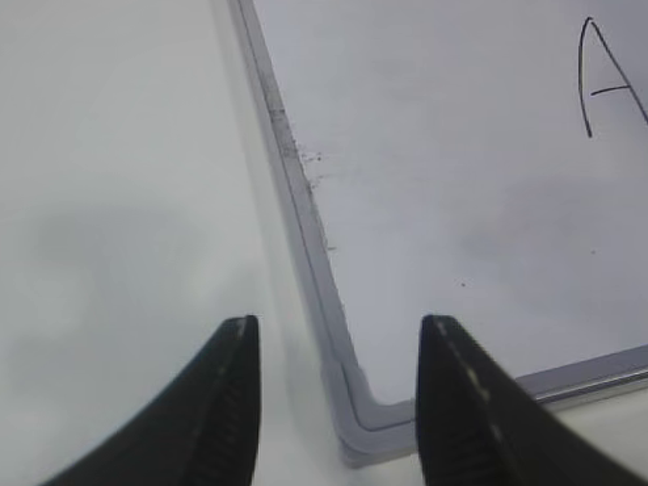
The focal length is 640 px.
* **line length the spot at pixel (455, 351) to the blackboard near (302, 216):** 11 inches
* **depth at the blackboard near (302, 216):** 15 inches
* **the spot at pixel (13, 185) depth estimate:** 16 inches
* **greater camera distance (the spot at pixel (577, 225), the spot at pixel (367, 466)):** the spot at pixel (577, 225)
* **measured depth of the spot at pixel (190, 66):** 18 inches
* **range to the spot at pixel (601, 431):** 12 inches
